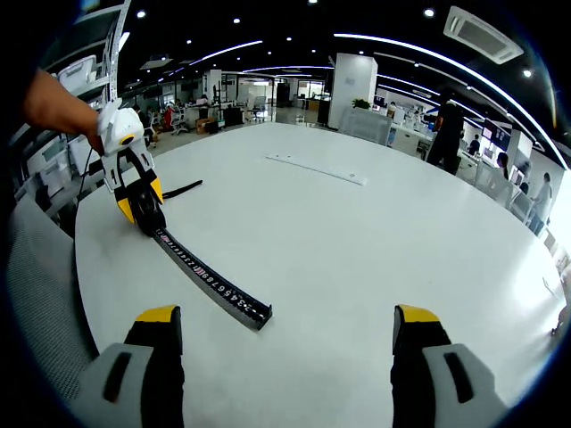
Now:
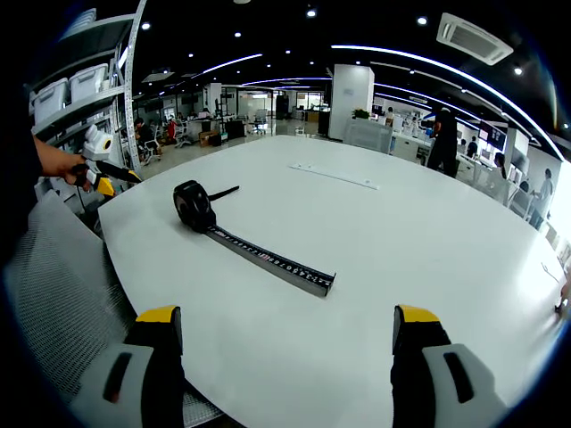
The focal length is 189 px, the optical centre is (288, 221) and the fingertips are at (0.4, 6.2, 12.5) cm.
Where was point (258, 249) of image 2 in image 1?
[196, 260]
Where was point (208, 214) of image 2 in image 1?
[156, 215]
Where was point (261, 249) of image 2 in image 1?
[199, 261]
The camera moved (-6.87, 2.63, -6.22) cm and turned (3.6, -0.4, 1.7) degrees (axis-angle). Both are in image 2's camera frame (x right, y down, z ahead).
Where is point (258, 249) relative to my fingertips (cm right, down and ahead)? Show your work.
Same point in image 1: (196, 260)
Lens distortion: too large to triangulate
Depth ≈ 27.8 cm
Right of the camera = (x − centre x) × depth / focal length = (258 − 288) × 27.8 / 189 = -4.4 cm
Down from the camera = (y − centre y) × depth / focal length = (249 − 221) × 27.8 / 189 = 4.1 cm
Offset = (right, down, depth) − fingertips = (-4.4, 4.1, 27.8) − (0.4, 6.2, 12.5) = (-4.8, -2.1, 15.3) cm
Between the fingers? no
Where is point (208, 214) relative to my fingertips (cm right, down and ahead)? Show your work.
Same point in image 1: (156, 215)
Lens distortion: too large to triangulate
Depth ≈ 31.3 cm
Right of the camera ≈ -14.2 cm
Down from the camera ≈ -1.2 cm
Offset = (right, down, depth) − fingertips = (-14.2, -1.2, 31.3) − (0.4, 6.2, 12.5) = (-14.6, -7.4, 18.8) cm
Between the fingers? no
